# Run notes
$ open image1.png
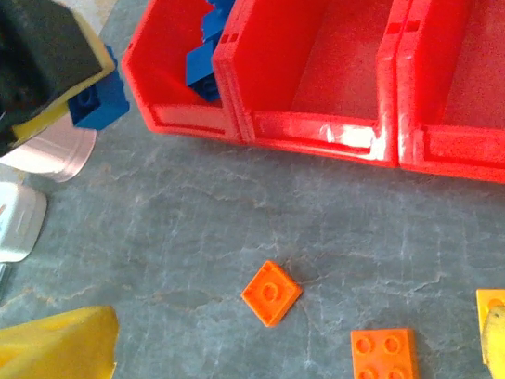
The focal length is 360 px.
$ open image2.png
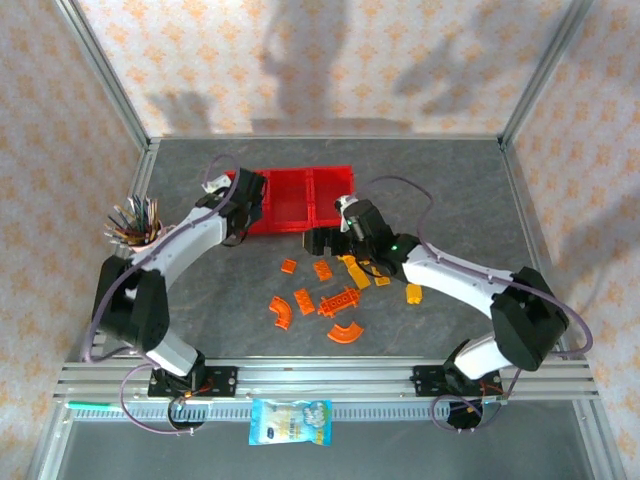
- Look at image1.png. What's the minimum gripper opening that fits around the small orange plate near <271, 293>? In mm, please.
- From the image, the width of the small orange plate near <271, 293> is estimated at 34 mm.
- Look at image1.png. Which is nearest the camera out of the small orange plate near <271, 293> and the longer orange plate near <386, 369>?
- Of the longer orange plate near <386, 369> and the small orange plate near <271, 293>, the one nearer the lens is the longer orange plate.
